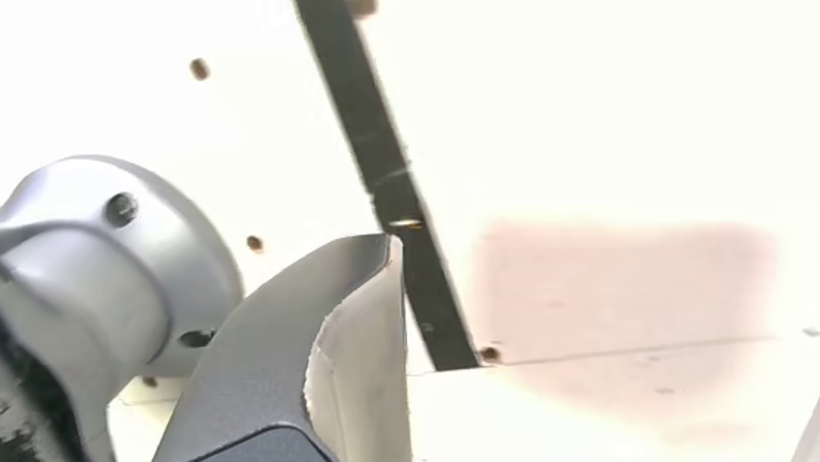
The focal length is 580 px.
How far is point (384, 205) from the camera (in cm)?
20.6
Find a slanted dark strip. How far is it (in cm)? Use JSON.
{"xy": [338, 50], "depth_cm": 18.1}
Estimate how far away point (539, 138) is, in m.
0.181
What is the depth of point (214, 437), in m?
0.073
